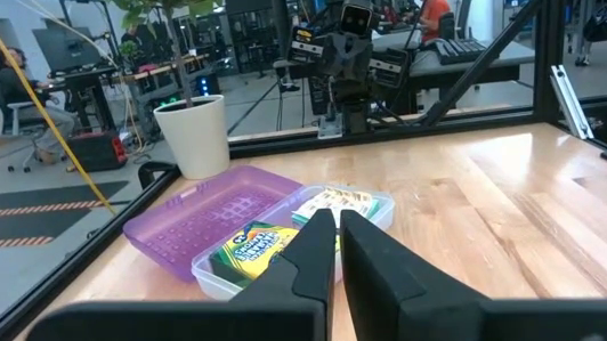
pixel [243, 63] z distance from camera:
4.96 m.
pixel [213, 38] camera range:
4.93 m.
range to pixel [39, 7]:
4.60 m.
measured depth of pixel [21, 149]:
5.26 m.
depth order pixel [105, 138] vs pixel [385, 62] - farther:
Pixel [105, 138].
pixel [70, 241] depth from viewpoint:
2.48 m.
